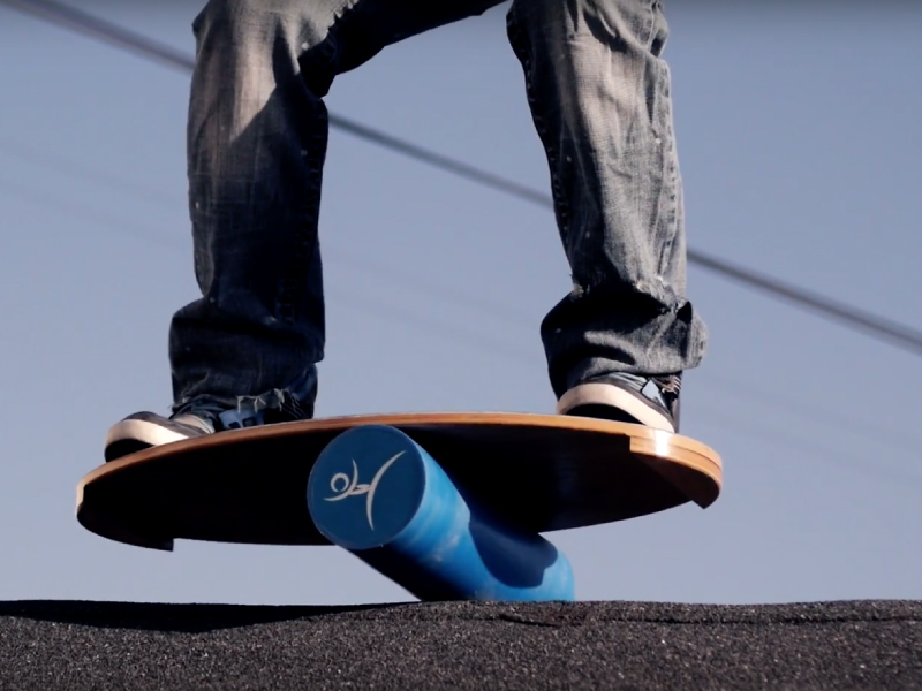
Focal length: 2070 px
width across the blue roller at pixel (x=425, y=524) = 0.13 m
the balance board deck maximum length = 0.78 m
